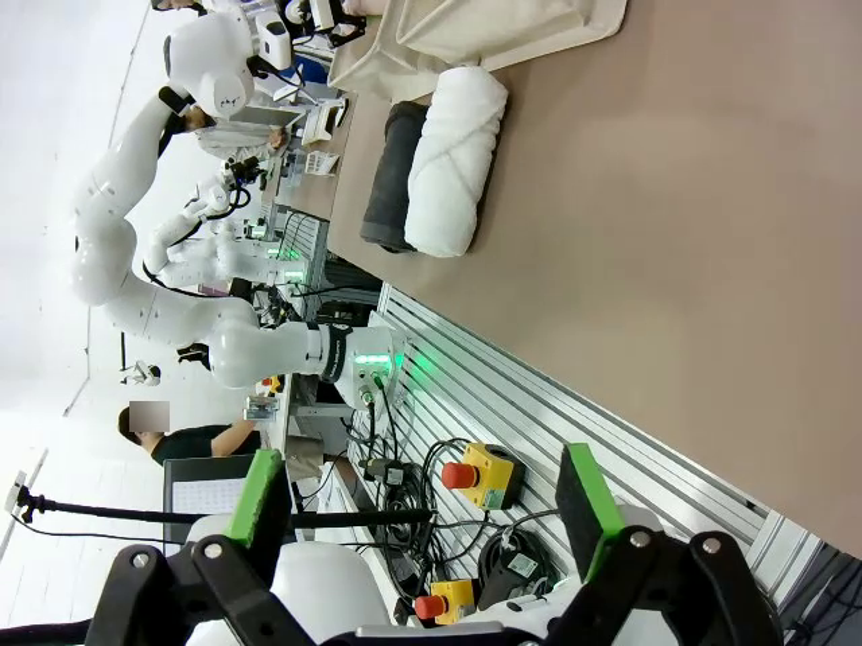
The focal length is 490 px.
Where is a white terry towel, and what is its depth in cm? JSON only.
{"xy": [455, 147], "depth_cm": 50.3}
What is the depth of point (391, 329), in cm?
111.4
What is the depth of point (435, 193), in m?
0.514
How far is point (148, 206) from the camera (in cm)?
476.8
